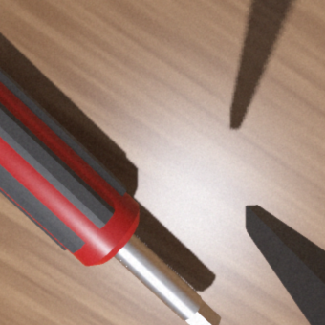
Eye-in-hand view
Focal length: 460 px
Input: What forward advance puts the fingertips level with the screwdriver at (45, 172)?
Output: Approx. 0.011 metres.
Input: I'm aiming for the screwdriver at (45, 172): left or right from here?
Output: Left for the screwdriver at (45, 172).
